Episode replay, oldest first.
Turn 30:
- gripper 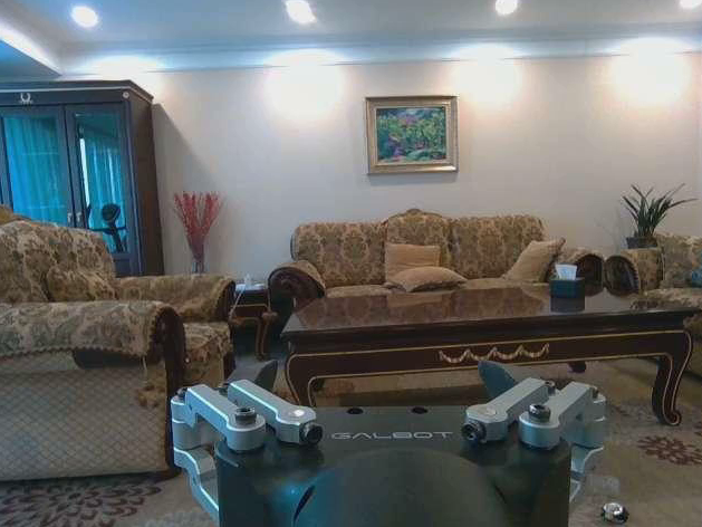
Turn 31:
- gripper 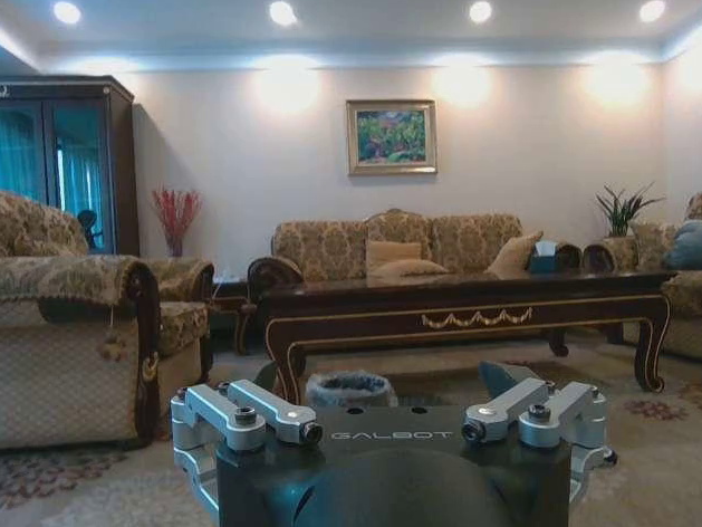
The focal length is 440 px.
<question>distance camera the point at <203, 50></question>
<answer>3.88 m.</answer>
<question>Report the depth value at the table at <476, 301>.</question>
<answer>1.78 m.</answer>
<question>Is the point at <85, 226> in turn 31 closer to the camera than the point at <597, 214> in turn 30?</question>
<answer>Yep.</answer>
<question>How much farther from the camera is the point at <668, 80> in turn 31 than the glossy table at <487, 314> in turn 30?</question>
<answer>2.29 m.</answer>
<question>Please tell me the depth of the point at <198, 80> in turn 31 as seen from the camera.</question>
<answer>3.88 m.</answer>
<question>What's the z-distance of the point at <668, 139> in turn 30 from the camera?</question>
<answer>4.00 m.</answer>
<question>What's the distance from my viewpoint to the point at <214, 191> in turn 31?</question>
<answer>3.87 m.</answer>
